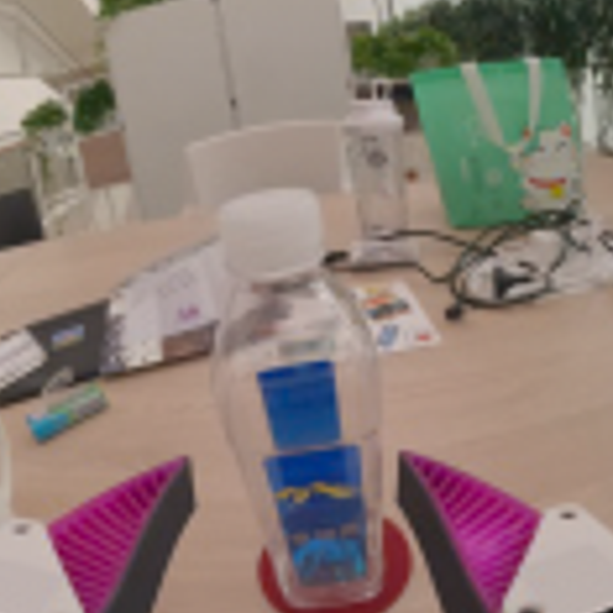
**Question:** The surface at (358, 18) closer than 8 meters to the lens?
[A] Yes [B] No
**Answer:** [A] Yes

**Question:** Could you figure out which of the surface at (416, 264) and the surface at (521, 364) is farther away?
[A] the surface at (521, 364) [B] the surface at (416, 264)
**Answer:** [B] the surface at (416, 264)

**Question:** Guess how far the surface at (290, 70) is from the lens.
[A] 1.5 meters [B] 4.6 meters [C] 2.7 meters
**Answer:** [C] 2.7 meters

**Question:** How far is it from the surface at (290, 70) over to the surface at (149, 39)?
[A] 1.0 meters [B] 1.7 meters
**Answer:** [A] 1.0 meters

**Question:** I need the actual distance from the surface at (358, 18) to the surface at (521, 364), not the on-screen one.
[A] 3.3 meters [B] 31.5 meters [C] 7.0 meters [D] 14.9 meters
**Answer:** [C] 7.0 meters

